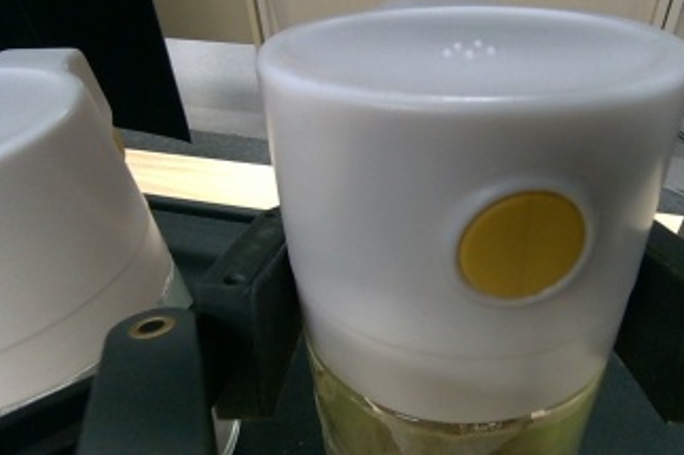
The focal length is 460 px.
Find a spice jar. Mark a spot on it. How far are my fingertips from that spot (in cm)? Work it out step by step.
Where the fingertips would meet: at (442, 228), depth ~ 11.2 cm
Spice jar: at (481, 210), depth ~ 4.4 cm
Forward = object depth - fingertip depth = 4.4 - 11.2 = -6.8 cm
Right of the fingertips ~ -0.2 cm
Down from the fingertips ~ -0.6 cm
Distance = sqrt(forward**2 + right**2 + down**2) = sqrt((-6.8)**2 + (-0.2)**2 + (-0.6)**2) = 6.8 cm
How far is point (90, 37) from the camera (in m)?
1.048
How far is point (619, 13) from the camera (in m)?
1.236
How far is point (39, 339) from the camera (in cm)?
8.5
